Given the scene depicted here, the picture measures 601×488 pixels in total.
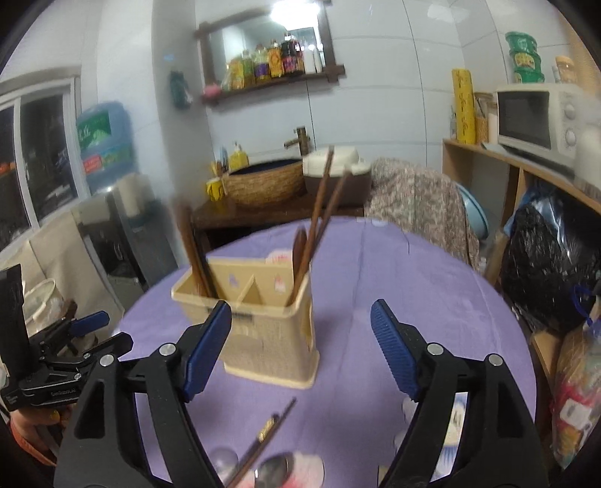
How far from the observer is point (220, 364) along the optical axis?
29.6cm

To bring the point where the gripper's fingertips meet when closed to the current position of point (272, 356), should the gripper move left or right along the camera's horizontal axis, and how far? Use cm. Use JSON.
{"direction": "left", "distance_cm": 3.2}

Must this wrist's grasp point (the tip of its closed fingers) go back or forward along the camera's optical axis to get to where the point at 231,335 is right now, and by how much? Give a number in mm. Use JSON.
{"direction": "forward", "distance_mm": 89}

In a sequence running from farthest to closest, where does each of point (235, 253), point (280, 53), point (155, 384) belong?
point (280, 53) > point (235, 253) > point (155, 384)

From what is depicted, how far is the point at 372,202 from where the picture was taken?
778 millimetres

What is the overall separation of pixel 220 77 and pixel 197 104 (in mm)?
208

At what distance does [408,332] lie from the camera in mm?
83

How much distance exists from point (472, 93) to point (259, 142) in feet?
3.638

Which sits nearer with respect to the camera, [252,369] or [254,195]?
[252,369]

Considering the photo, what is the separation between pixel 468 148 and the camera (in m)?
0.722

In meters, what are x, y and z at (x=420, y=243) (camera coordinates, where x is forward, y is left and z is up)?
(0.486, -0.277, -0.002)

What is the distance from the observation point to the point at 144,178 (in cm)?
89.8

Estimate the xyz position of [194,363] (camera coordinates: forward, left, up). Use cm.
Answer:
(6.8, 3.8, -4.3)

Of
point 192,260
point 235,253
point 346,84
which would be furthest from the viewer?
point 346,84

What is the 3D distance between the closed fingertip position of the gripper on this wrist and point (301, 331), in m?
0.084

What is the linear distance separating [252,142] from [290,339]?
1.172 m

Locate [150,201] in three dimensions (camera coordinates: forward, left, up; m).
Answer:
(0.905, 0.708, 0.194)

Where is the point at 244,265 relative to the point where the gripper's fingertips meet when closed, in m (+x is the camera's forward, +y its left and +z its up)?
(0.126, 0.065, 0.010)

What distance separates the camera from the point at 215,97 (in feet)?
3.218

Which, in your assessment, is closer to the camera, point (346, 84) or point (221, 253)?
point (221, 253)

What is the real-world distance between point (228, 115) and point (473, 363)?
1355mm

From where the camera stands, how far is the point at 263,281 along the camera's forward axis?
0.257 metres

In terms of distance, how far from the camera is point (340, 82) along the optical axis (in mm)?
930

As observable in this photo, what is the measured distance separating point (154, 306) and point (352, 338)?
1.361 feet

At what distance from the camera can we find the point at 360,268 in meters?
0.450

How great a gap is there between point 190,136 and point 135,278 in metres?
0.747

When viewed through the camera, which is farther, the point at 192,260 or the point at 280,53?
the point at 280,53
